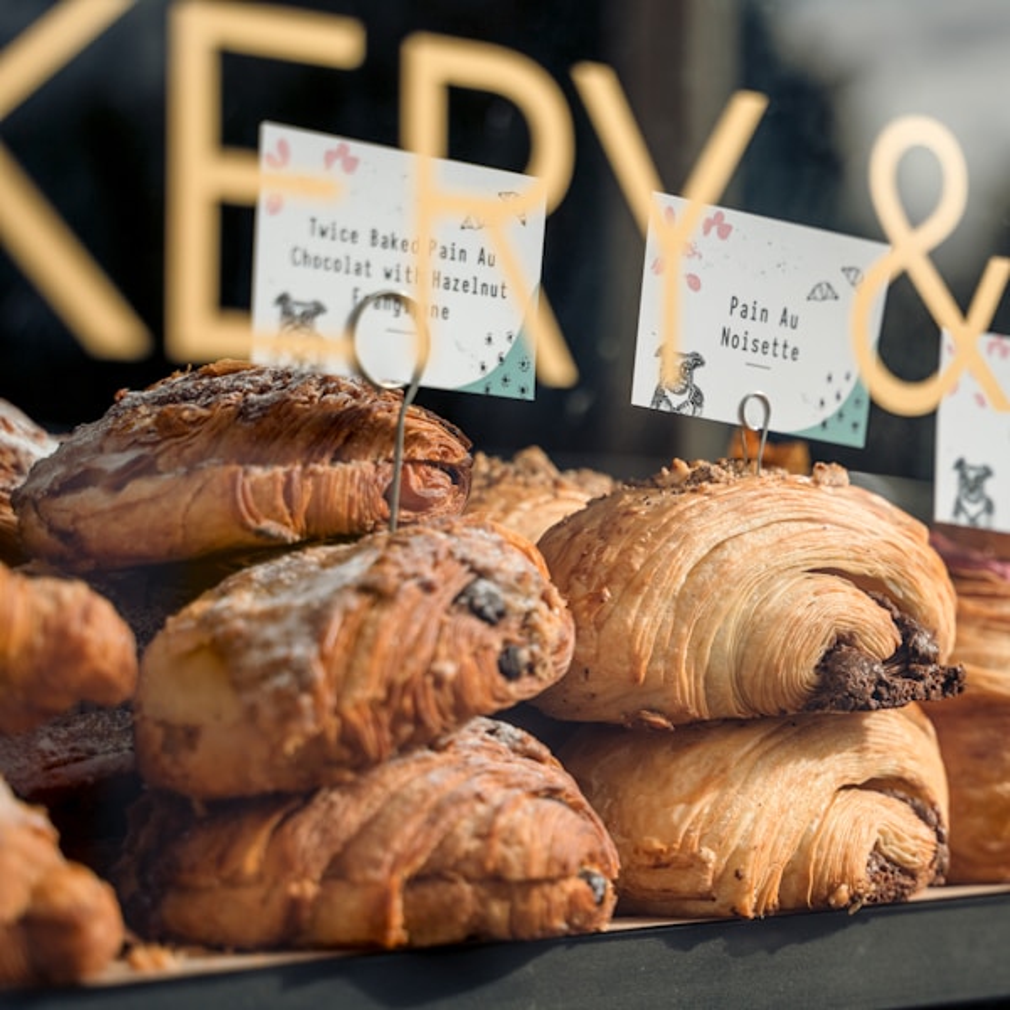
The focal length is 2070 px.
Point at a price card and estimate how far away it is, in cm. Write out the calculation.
Location: (394, 265)
Edge pixels: (256, 211), (526, 315)
Size in the image = √((526 - 256)² + (315 - 211)²) = 289 px
Actual size ≈ 8.1 cm
Depth = focal length × actual size / size in the image = 2070 × 8.1 / 289 = 58.0 cm
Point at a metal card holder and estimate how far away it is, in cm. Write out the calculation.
Location: (391, 382)
Edge pixels: (388, 290), (394, 531)
Size in the image = √((394 - 388)² + (531 - 290)²) = 241 px
Actual size ≈ 6.8 cm
Depth = focal length × actual size / size in the image = 2070 × 6.8 / 241 = 58.4 cm
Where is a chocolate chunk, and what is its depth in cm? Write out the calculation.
Location: (886, 675)
Edge pixels: (810, 699), (962, 667)
Size in the image = √((962 - 810)² + (699 - 667)²) = 155 px
Actual size ≈ 4.5 cm
Depth = focal length × actual size / size in the image = 2070 × 4.5 / 155 = 60.1 cm
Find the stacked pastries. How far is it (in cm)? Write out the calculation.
Location: (756, 691)
Edge pixels: (692, 468), (820, 906)
Size in the image = √((820 - 692)² + (906 - 468)²) = 456 px
Actual size ≈ 13.4 cm
Depth = focal length × actual size / size in the image = 2070 × 13.4 / 456 = 60.8 cm
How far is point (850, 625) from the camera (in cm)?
60.4
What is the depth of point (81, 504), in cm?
54.7
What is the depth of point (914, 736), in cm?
64.4
